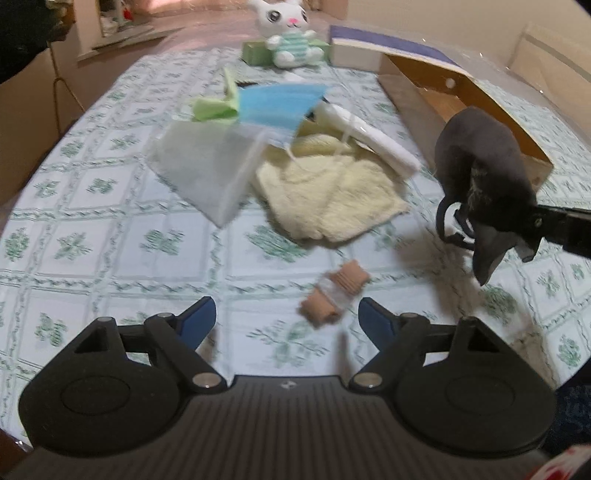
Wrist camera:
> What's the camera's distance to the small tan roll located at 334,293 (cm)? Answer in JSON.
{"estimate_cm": 18.1}
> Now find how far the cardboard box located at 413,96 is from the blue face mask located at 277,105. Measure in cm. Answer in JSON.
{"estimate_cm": 23.1}
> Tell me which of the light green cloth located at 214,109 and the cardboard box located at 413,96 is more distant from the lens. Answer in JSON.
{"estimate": "cardboard box"}
